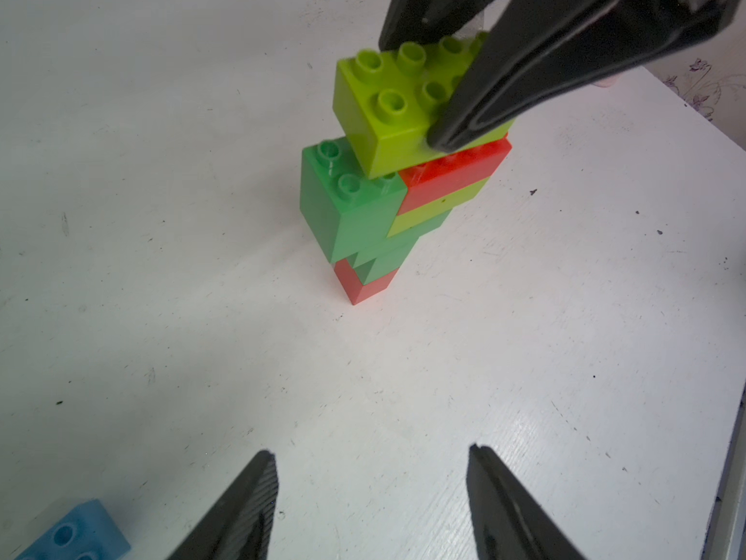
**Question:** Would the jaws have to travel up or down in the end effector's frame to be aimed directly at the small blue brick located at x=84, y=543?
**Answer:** Down.

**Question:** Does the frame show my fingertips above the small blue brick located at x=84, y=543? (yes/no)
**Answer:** Yes.

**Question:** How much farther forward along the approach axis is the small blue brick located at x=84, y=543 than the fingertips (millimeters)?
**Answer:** 22 millimeters.

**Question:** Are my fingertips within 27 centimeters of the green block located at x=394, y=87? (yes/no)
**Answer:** Yes.

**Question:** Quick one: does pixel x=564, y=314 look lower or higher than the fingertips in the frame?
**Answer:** Higher.

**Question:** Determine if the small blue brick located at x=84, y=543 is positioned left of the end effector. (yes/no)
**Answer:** Yes.

